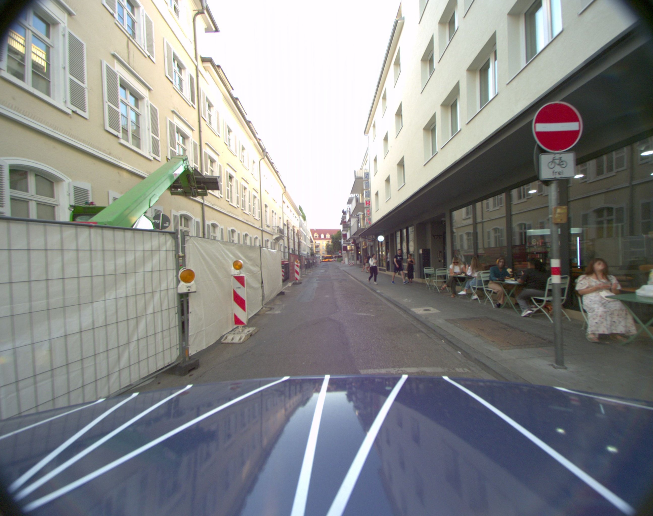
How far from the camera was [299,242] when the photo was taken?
55793 millimetres

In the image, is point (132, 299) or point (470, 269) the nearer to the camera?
point (132, 299)

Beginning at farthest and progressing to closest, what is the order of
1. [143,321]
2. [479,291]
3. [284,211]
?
1. [284,211]
2. [479,291]
3. [143,321]

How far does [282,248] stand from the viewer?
35.5m

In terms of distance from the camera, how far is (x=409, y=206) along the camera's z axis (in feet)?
30.1

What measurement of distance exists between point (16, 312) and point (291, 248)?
43241mm

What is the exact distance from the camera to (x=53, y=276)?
2.06 meters

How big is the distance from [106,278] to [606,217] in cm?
1474

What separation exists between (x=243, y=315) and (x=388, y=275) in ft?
49.2

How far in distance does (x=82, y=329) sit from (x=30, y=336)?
0.34 m

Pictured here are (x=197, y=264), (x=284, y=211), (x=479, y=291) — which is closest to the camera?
(x=197, y=264)

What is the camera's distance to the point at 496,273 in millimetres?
5717

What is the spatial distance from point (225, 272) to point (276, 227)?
28.4m

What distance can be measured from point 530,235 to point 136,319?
38.0 feet

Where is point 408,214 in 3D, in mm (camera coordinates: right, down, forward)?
(3891, -2210, 11021)

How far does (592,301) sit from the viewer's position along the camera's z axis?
12.1ft

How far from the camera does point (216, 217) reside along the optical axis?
47.0 ft

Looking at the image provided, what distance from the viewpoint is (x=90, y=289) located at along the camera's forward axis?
231 centimetres

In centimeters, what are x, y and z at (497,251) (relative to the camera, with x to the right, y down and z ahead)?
(649, -35, 876)

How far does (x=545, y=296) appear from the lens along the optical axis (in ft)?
14.7

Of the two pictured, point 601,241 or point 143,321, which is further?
point 601,241

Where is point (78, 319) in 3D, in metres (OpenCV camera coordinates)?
(-2.45, 0.57, 2.26)
